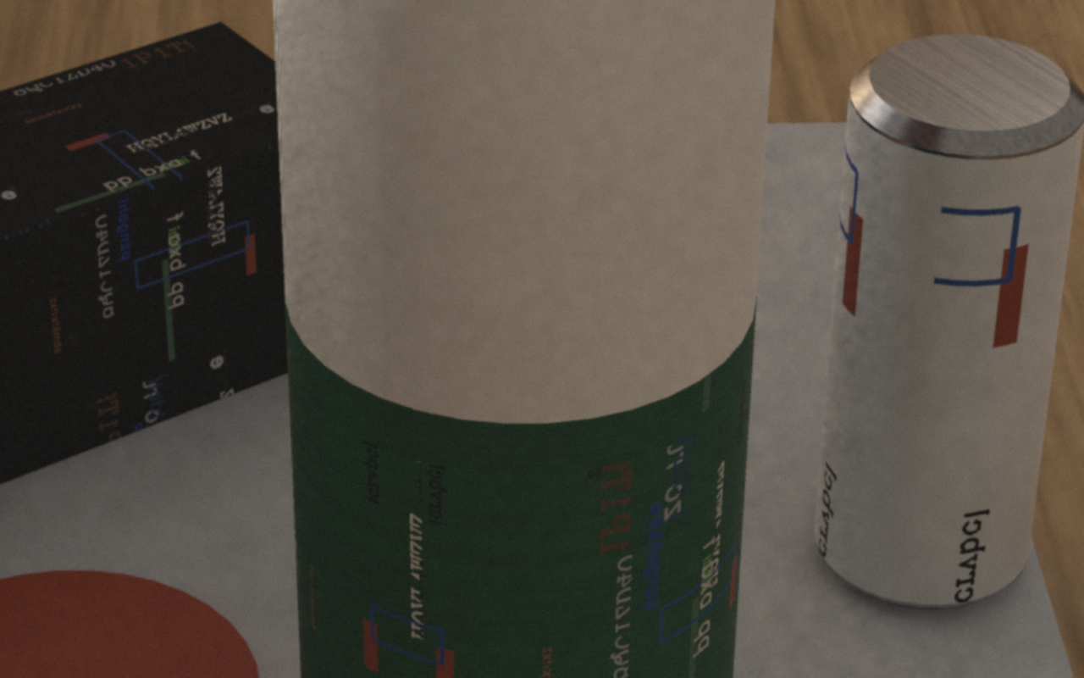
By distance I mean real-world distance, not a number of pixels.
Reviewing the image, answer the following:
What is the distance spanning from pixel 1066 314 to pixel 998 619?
0.142m

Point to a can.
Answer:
(945, 316)

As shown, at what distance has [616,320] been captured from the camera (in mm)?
515

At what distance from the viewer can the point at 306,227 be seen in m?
0.526

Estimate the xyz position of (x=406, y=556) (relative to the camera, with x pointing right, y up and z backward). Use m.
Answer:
(-0.025, -0.040, -0.545)

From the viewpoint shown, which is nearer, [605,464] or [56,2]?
[605,464]

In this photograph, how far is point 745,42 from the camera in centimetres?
50.5

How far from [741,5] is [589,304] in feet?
0.187

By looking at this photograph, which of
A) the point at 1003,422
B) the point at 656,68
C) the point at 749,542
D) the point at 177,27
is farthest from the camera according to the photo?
the point at 177,27

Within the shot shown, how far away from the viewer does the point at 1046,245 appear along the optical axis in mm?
673

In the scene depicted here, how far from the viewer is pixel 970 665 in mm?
710

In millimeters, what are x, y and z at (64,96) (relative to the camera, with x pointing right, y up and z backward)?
(-126, 64, -788)

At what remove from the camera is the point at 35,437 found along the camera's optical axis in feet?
2.507

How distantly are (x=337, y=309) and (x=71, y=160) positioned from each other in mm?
251

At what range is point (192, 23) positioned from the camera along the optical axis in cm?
97.9

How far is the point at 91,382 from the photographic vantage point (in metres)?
0.767

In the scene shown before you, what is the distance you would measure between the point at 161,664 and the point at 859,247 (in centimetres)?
19.0

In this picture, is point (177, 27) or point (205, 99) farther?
point (177, 27)
